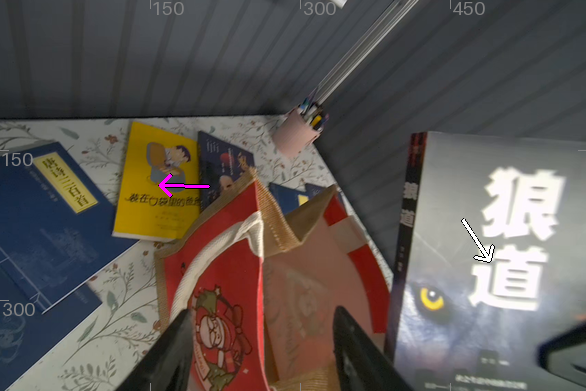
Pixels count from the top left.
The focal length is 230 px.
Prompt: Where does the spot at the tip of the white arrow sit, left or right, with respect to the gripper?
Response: Right.

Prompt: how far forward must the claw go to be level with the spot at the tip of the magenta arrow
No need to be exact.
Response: 0.30m.

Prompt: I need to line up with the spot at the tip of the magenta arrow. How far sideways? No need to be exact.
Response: Left by 0.18m.

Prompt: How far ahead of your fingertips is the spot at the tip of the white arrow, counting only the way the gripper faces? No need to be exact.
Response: 0.05m.

